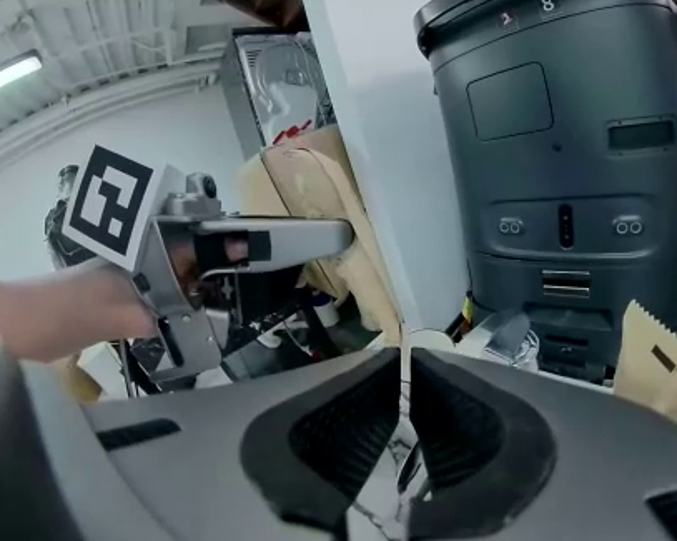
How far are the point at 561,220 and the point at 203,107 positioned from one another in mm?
3518

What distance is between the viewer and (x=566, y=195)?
313mm

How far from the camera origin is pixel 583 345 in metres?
0.414

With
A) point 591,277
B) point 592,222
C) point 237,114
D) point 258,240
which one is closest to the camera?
point 258,240

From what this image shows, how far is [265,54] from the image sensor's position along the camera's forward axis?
44.59 inches

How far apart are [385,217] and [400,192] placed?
0.267 feet

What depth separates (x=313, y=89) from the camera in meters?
1.299

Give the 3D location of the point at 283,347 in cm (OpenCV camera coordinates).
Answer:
(-27.9, 38.2, 129.1)

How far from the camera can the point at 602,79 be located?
0.169m

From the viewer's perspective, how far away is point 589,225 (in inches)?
11.91

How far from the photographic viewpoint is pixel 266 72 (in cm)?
116.6

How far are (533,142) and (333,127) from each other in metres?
0.522

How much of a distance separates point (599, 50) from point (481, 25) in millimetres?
217

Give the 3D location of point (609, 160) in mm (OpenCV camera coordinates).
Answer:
(428, -162, 225)

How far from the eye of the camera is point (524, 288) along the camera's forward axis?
481 mm

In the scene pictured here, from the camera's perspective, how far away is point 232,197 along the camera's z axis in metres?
2.928

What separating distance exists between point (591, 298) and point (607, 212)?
0.649 feet

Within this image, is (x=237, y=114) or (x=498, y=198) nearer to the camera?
(x=498, y=198)

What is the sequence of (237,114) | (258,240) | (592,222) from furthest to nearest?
(237,114), (592,222), (258,240)

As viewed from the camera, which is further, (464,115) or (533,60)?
(464,115)

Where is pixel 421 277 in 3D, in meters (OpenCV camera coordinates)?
(0.253, 0.026, 0.746)

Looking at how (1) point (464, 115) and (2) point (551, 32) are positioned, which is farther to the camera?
(1) point (464, 115)

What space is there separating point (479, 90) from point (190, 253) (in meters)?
0.515
